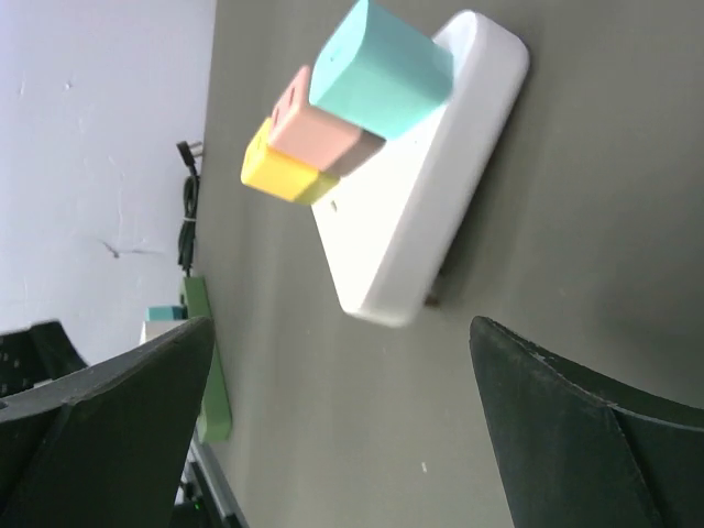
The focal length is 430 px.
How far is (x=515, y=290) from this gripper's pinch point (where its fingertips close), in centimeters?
7.9

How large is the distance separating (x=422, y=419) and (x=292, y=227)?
0.212 meters

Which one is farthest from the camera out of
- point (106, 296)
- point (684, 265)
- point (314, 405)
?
point (106, 296)

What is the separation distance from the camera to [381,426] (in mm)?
252

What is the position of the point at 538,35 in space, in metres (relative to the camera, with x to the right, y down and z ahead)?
(0.077, -0.096, 0.177)

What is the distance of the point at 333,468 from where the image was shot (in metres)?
0.295

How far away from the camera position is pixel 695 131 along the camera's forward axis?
0.421 feet

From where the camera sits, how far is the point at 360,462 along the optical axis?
10.56 inches

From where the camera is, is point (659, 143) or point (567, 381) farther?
point (659, 143)

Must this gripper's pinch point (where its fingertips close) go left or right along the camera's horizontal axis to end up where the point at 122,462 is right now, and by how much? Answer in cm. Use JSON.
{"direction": "left", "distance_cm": 4.5}

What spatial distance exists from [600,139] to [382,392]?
0.172 metres

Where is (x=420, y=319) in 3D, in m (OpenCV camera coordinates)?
(0.036, 0.027, 0.228)

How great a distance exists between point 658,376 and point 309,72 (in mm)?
174

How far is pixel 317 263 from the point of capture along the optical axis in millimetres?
334

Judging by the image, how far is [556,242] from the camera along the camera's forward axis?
165 mm

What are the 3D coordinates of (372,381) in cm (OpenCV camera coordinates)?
(1.2, 6.9, 26.2)

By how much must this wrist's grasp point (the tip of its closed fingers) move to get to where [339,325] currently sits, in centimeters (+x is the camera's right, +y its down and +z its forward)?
(-0.5, 2.0, 15.0)

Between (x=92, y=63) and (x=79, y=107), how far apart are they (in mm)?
71

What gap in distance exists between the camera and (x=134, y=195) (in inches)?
28.52

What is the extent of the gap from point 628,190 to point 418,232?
0.078 m

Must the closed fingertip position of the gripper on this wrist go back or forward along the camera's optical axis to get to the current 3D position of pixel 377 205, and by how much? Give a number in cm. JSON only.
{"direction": "forward", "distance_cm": 4.5}

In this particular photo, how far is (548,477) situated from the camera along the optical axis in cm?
9.2

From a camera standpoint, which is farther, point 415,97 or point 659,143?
point 415,97

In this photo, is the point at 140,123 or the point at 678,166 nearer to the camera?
the point at 678,166

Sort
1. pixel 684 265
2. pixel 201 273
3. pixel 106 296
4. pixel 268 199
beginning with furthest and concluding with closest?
pixel 106 296 → pixel 201 273 → pixel 268 199 → pixel 684 265

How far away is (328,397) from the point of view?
1.006 feet

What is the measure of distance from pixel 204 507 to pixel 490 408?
0.532 meters
